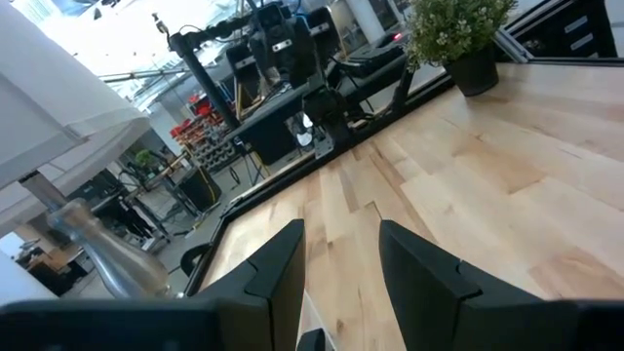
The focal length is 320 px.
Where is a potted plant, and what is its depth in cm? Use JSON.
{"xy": [453, 25], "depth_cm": 52.1}
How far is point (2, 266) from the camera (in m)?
3.581
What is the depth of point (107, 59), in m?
4.188
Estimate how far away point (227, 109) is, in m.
1.247
